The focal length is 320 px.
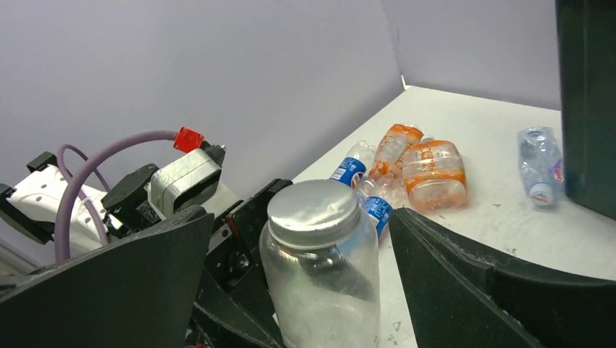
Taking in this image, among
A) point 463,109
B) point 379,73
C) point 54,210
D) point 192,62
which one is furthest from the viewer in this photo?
point 379,73

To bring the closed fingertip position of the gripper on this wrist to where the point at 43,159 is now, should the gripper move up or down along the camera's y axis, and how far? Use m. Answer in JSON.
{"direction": "up", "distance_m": 0.037}

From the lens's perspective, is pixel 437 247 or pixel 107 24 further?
pixel 107 24

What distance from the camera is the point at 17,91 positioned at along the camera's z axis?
54.8 cm

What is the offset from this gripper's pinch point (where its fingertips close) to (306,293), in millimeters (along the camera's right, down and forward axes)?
(3, 48, 24)

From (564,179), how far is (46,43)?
88.5 cm

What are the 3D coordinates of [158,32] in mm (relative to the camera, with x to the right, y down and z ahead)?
(-294, -282, 626)

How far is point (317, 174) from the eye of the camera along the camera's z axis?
0.830m

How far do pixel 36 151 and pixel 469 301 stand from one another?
757 mm

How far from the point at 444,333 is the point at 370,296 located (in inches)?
3.77

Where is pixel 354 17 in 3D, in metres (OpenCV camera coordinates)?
(0.128, -0.415, 0.830)

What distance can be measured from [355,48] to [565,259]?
0.672 meters

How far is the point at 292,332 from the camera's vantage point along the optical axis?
0.191 metres

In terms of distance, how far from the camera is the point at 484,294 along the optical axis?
0.238 feet

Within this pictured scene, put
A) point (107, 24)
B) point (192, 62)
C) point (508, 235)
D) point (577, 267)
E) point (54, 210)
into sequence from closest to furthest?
point (54, 210) < point (577, 267) < point (508, 235) < point (107, 24) < point (192, 62)

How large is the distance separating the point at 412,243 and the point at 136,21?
68.5 centimetres

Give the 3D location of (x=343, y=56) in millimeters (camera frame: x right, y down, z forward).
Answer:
(104, -319, 855)

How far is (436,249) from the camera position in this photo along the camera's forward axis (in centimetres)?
9.8

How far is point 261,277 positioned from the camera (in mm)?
263

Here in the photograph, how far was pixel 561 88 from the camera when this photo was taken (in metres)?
0.382

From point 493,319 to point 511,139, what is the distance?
691mm

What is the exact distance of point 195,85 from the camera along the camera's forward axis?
2.274 ft

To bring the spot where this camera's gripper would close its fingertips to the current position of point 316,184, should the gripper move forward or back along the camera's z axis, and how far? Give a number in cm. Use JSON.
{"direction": "forward", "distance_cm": 4.1}

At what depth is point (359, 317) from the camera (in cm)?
18.3

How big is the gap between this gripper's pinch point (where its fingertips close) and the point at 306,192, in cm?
3.6

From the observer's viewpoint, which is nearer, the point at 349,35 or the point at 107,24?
the point at 107,24
